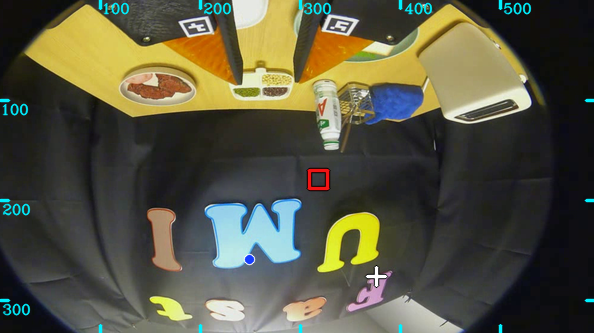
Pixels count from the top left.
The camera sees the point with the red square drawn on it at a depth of 73.0cm.
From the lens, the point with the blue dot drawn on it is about 65.4cm away.
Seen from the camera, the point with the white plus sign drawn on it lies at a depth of 84.1cm.
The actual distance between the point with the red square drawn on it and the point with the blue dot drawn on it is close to 44.3cm.
